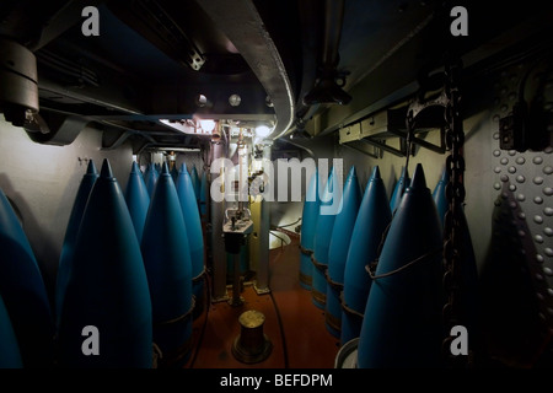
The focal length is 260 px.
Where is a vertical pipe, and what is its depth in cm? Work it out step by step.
Location: (218, 236)
Opposite edges: (216, 140), (219, 301)
Apparent size = sqrt((219 - 216)^2 + (301 - 140)^2) = 161 px
True size ≈ 218.4 cm
Distance from the camera = focal length * true size / apparent size = 260 * 218.4 / 161 = 352.7 cm
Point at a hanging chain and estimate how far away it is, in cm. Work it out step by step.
Location: (452, 214)
Opposite edges: (452, 366), (455, 64)
Apparent size = sqrt((455 - 452)^2 + (366 - 64)^2) = 302 px
True size ≈ 140.8 cm
Distance from the camera = focal length * true size / apparent size = 260 * 140.8 / 302 = 121.2 cm
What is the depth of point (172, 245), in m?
2.384
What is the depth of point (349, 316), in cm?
237.9
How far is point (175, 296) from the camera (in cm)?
236.0
